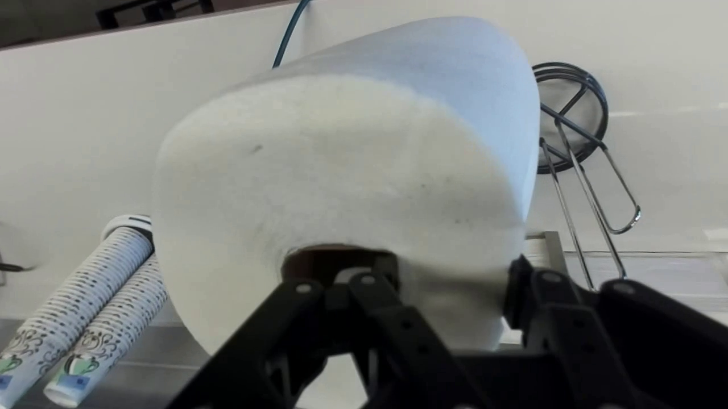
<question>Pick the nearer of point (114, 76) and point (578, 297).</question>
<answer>point (578, 297)</answer>
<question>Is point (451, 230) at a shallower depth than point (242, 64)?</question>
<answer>Yes.</answer>
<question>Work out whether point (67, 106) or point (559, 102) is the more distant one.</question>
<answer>point (67, 106)</answer>
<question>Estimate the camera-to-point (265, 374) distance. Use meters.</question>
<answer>0.089</answer>
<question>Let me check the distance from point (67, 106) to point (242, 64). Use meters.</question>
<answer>0.387</answer>
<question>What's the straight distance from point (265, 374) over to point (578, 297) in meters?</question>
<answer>0.087</answer>
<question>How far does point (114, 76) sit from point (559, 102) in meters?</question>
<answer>0.738</answer>
